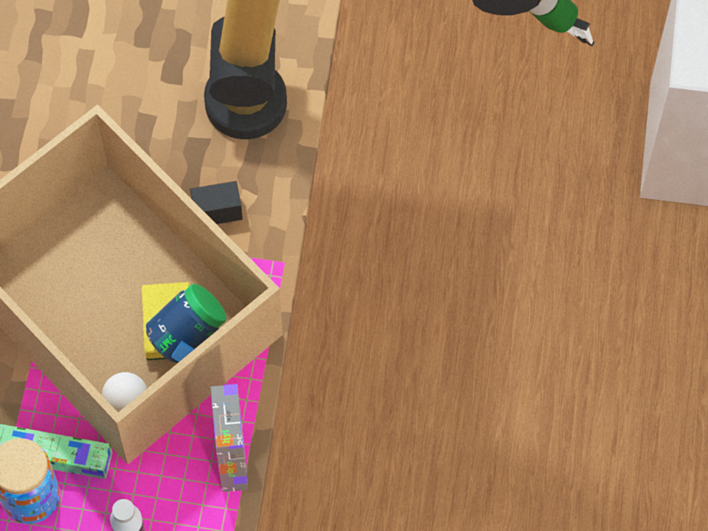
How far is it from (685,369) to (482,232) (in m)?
0.468

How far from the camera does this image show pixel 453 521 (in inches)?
163.94

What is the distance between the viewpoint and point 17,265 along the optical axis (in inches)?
134.97

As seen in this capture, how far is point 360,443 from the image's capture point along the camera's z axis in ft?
13.863

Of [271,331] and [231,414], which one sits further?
[271,331]

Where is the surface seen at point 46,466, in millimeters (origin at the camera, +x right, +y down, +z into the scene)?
(-424, 277, 3157)

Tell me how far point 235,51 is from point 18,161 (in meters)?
0.413

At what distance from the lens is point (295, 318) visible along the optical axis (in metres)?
4.328

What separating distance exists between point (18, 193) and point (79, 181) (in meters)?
0.141

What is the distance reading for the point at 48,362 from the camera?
128.44 inches

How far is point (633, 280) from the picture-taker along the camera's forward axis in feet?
14.317

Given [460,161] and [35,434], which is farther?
[460,161]

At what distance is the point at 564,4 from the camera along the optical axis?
3.232 metres

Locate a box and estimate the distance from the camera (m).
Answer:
[219,201], 3.421 m

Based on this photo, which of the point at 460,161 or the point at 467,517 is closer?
the point at 467,517

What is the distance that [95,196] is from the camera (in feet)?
11.404

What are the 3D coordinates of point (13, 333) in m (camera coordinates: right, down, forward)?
(-0.496, 0.099, 3.334)

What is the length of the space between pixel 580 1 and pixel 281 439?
1.110 meters
